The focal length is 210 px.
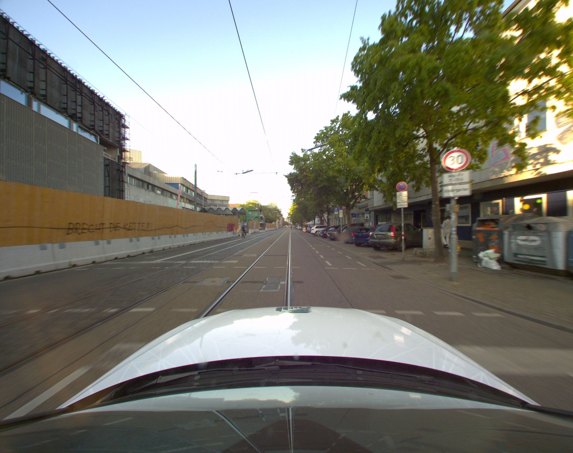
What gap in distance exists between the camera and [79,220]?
8934 mm

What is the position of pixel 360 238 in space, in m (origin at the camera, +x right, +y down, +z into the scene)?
(5.06, 0.92, 15.50)

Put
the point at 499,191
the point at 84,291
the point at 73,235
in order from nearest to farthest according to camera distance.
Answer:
the point at 84,291 < the point at 73,235 < the point at 499,191

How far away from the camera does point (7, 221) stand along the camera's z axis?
670 centimetres

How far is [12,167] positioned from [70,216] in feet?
63.2

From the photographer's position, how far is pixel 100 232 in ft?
32.5

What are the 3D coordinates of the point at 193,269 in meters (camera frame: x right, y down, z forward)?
(-3.56, 1.58, 7.84)

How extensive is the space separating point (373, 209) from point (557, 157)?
1512 cm

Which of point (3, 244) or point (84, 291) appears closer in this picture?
point (84, 291)

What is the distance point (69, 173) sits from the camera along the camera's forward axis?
965 inches

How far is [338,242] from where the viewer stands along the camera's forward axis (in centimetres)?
2052

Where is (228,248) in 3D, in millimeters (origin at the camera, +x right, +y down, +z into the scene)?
(-4476, 1626, 15517)

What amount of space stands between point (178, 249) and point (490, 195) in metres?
19.4

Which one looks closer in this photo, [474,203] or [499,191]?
[499,191]

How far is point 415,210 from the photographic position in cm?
1818

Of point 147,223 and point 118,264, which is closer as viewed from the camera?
point 118,264

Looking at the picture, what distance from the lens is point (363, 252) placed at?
515 inches

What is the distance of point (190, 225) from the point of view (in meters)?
19.1

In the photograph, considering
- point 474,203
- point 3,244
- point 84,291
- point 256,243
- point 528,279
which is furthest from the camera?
point 256,243

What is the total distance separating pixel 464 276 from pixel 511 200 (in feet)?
23.7

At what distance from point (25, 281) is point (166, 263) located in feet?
12.5

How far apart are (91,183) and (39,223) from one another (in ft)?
88.7

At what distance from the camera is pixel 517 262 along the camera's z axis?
6499mm
